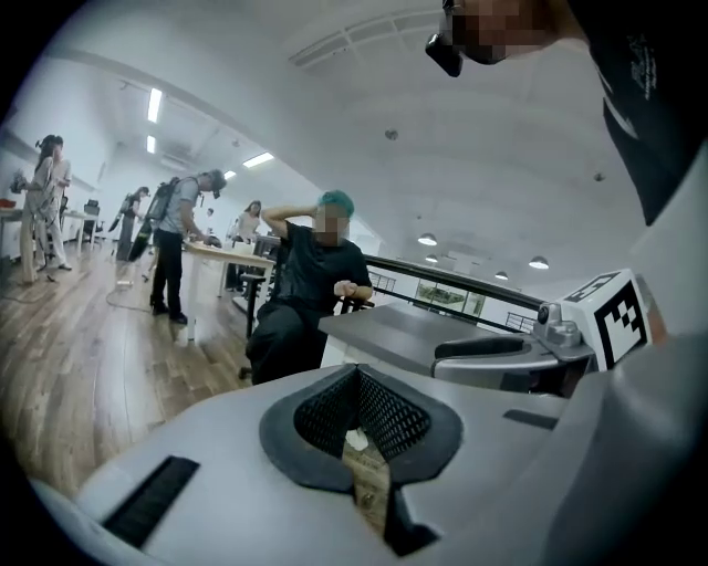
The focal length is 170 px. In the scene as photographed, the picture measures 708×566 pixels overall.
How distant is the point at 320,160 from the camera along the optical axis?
7.873 ft

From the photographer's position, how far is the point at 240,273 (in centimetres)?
258.3

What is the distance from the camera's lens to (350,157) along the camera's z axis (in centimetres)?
278.3

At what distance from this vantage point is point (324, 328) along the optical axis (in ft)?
1.089

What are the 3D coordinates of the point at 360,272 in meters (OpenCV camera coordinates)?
(0.025, -0.057, 0.924)

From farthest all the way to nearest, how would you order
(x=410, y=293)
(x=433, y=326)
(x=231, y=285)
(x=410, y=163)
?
(x=410, y=293)
(x=410, y=163)
(x=231, y=285)
(x=433, y=326)

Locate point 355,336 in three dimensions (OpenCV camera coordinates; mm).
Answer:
(0, 101, 305)

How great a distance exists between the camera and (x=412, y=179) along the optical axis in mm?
3661

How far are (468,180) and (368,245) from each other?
386.4cm

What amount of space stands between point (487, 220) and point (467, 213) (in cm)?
65.1

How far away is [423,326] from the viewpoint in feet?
1.767

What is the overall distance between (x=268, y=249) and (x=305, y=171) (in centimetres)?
142.0

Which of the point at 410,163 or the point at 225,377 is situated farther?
the point at 410,163

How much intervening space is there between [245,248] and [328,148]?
213.2cm

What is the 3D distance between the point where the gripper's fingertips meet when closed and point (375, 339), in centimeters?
20.8

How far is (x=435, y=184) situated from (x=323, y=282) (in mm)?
4228

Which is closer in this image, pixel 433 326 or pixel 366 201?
pixel 433 326

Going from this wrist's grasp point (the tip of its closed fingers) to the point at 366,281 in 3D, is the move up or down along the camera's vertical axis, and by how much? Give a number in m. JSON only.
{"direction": "up", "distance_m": 0.062}

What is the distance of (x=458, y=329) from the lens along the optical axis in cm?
62.7

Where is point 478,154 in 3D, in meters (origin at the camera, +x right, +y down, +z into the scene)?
(2.346, -2.464, 2.294)

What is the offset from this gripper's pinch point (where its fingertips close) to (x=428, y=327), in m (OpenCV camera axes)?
(0.245, 0.103, 0.433)

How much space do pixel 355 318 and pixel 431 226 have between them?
5.947 metres

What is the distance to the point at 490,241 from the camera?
15.577ft

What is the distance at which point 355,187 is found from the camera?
337.8 cm

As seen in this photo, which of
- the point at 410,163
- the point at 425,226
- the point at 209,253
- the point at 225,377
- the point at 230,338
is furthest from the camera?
the point at 425,226

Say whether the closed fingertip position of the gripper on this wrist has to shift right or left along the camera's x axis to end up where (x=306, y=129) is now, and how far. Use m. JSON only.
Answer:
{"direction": "left", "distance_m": 0.721}

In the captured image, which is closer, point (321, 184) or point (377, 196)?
point (321, 184)
